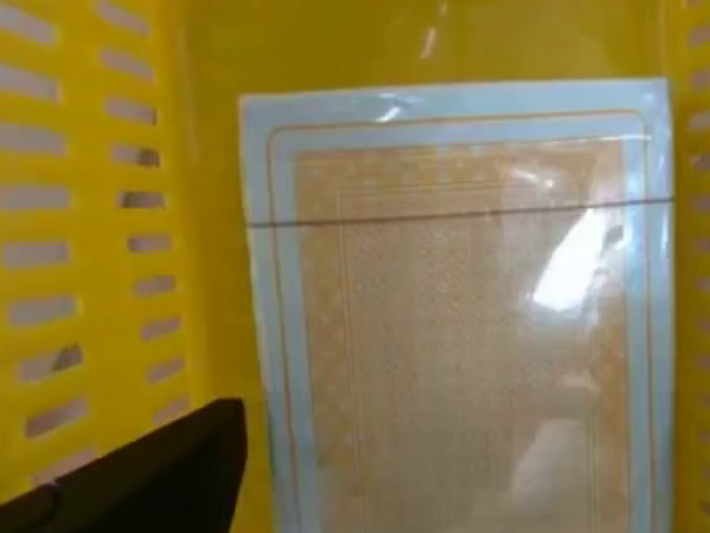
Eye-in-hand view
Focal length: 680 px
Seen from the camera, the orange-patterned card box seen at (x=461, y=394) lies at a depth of 4.0 inches.
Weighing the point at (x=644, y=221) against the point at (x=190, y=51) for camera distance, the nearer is the point at (x=644, y=221).
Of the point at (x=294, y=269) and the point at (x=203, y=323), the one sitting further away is the point at (x=203, y=323).
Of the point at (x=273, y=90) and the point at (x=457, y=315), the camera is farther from the point at (x=273, y=90).
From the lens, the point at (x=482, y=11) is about 4.8 inches away.
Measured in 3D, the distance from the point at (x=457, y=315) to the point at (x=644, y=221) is 1.2 inches.
